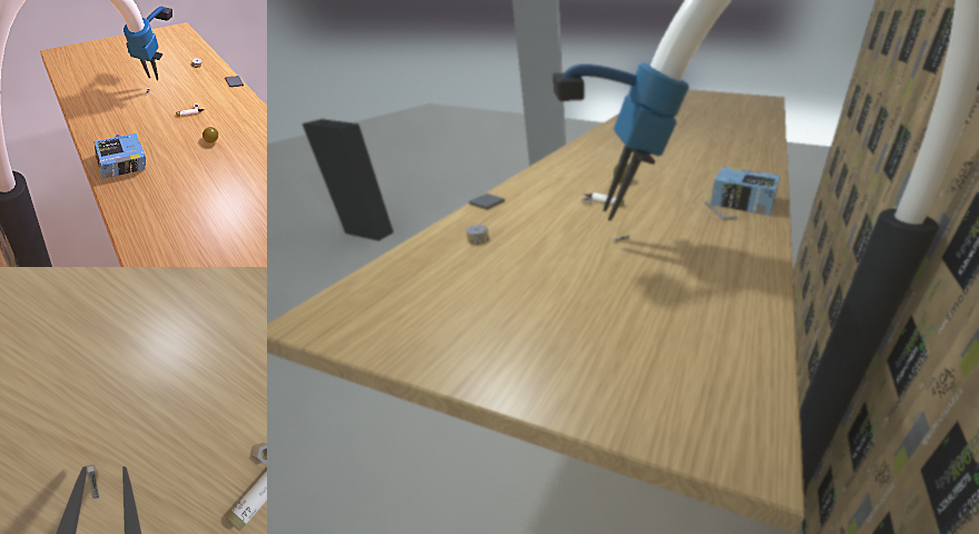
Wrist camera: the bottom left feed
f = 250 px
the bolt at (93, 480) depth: 207 millimetres.
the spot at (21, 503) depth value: 203 millimetres.
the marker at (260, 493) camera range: 227 millimetres.
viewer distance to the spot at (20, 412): 201 millimetres.
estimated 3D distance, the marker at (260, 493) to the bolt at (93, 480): 147 millimetres.
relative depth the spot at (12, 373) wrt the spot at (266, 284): -38 millimetres.
